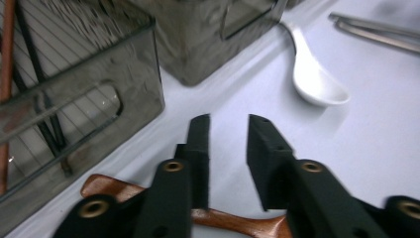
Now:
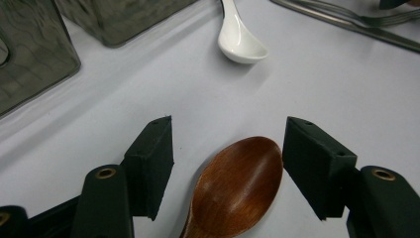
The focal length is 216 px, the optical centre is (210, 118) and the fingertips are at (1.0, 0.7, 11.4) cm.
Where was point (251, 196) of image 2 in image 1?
out of view
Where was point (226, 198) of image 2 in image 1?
out of view
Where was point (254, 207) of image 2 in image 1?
out of view
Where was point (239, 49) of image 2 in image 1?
[317, 91]
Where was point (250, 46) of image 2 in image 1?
[328, 88]
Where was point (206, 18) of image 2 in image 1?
[275, 51]
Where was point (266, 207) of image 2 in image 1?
out of view
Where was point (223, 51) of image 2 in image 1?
[299, 92]
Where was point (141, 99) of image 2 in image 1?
[221, 142]
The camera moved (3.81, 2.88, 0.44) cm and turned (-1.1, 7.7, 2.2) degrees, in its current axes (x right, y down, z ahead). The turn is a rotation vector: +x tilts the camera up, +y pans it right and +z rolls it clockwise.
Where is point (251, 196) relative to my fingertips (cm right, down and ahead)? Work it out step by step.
In image 1: out of view, so can't triangulate
Depth by eye ≈ 12.2 cm
Right of the camera = (x − centre x) × depth / focal length = (251 − 210) × 12.2 / 216 = 2.3 cm
Down from the camera = (y − centre y) × depth / focal length = (196 − 118) × 12.2 / 216 = 4.4 cm
From the fingertips = (right, down, depth) − fingertips = (2.3, 4.4, 12.2) − (1.0, 0.7, 11.4) = (1.3, 3.7, 0.8) cm
Between the fingers? no
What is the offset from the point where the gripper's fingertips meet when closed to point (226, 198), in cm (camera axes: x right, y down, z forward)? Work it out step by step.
In image 1: out of view, so can't triangulate
Depth by eye ≈ 11.9 cm
Right of the camera = (x − centre x) × depth / focal length = (226 − 210) × 11.9 / 216 = 0.9 cm
Down from the camera = (y − centre y) × depth / focal length = (198 − 118) × 11.9 / 216 = 4.4 cm
From the fingertips = (right, down, depth) − fingertips = (0.9, 4.4, 11.9) − (1.0, 0.7, 11.4) = (-0.1, 3.7, 0.5) cm
Between the fingers? no
